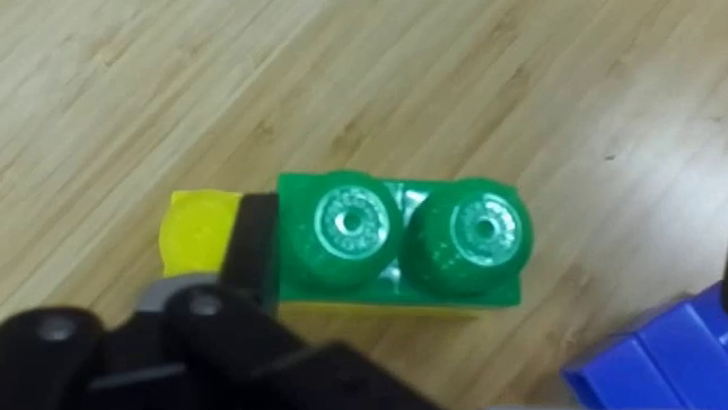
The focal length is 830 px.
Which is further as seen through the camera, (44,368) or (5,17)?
(5,17)

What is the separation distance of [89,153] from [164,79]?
36 mm

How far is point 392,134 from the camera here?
283mm

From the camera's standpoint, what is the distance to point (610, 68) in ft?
0.936

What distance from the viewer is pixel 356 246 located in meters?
0.196

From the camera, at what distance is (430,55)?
0.288 m

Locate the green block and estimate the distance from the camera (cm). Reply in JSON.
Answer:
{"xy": [406, 241], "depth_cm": 20.9}

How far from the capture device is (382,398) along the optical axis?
0.299 ft

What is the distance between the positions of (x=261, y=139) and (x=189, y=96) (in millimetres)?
31

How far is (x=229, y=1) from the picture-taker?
29.5cm

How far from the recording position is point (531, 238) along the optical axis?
203 millimetres

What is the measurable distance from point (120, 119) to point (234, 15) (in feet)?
0.179

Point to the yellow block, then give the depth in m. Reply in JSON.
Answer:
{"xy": [194, 229], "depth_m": 0.223}

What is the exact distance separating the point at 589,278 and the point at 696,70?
83mm

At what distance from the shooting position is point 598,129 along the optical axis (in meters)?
0.281

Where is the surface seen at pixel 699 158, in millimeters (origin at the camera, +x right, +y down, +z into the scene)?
(113, -16, 278)

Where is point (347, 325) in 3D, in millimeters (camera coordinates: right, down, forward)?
(-5, 38, 271)

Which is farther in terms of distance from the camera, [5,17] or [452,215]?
[5,17]

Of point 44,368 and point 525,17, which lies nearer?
point 44,368
